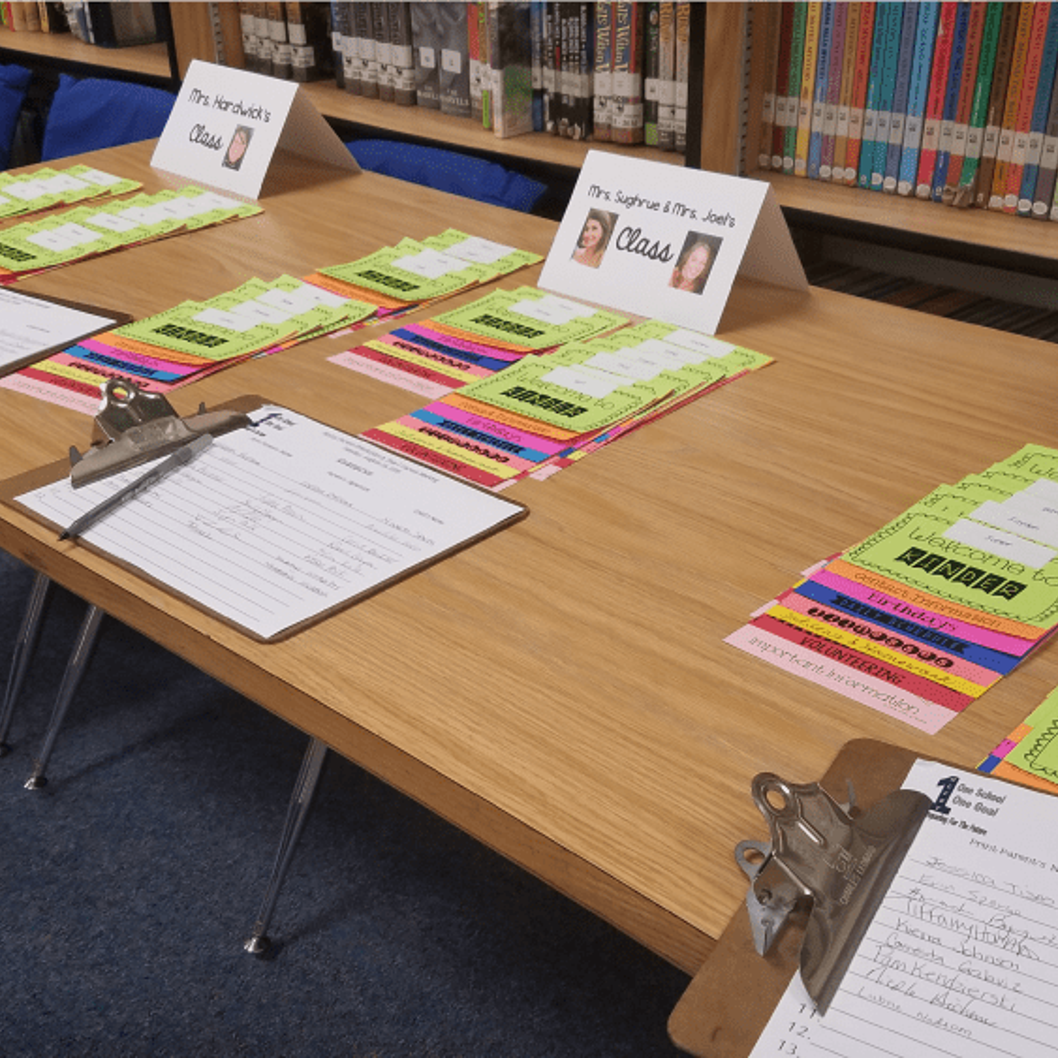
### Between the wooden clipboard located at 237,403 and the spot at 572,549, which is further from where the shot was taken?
the wooden clipboard located at 237,403

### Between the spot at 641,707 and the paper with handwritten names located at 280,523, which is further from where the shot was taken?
the paper with handwritten names located at 280,523

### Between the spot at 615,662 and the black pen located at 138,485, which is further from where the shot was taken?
the black pen located at 138,485

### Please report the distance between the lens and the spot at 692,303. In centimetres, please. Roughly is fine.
about 139 cm

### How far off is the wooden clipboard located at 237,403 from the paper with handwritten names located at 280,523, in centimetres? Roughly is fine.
about 19 cm

